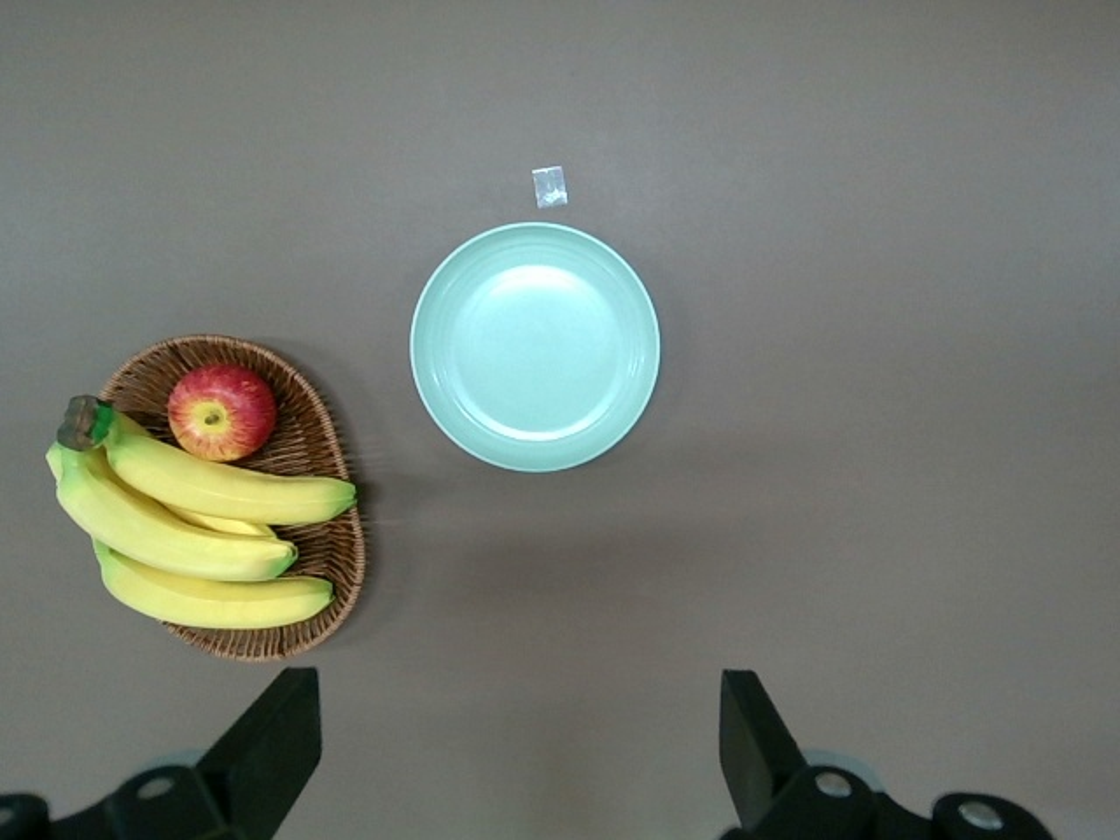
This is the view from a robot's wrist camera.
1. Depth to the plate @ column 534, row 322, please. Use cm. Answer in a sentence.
The depth of the plate @ column 534, row 322 is 55.3cm.
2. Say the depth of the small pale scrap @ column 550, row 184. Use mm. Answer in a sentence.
The camera is separated from the small pale scrap @ column 550, row 184 by 538mm.
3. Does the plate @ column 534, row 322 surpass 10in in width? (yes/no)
no
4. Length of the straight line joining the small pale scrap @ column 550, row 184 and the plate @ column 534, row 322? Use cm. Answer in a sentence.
A string stretched from the small pale scrap @ column 550, row 184 to the plate @ column 534, row 322 would measure 11.0cm.
